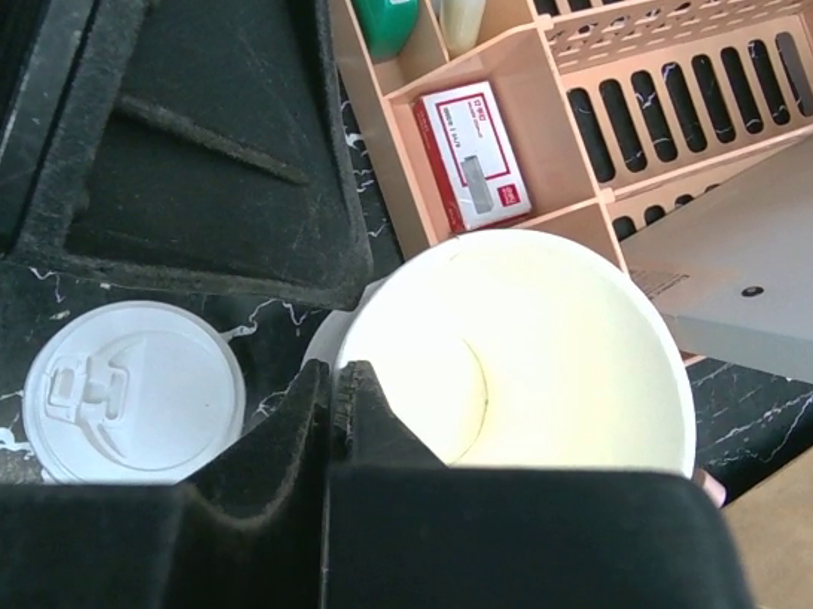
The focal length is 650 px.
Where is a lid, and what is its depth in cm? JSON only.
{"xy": [134, 390], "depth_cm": 26.9}
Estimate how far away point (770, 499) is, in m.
0.356
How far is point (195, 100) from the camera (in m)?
0.101
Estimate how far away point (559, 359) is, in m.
0.186
